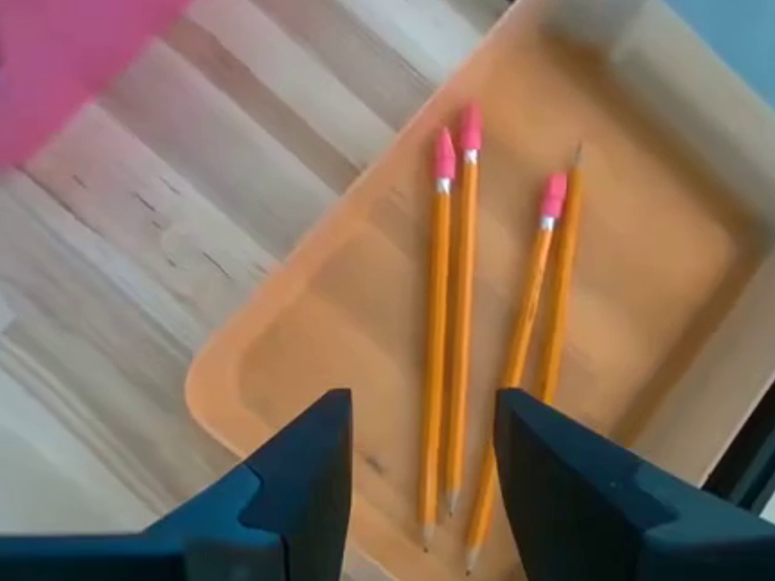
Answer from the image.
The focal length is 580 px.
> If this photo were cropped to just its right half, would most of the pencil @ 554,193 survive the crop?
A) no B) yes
B
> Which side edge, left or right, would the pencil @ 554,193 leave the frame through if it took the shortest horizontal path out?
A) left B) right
B
